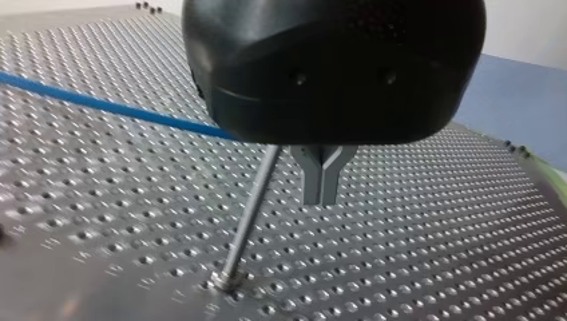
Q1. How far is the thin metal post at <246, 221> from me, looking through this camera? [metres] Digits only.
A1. 0.227

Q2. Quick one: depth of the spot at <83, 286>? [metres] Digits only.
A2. 0.217

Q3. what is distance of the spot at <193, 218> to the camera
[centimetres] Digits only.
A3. 29.5

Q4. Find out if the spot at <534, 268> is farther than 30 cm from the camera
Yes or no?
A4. Yes

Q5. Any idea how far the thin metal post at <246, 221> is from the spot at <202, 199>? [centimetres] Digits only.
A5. 10.1

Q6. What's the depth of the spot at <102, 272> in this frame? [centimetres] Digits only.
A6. 22.9

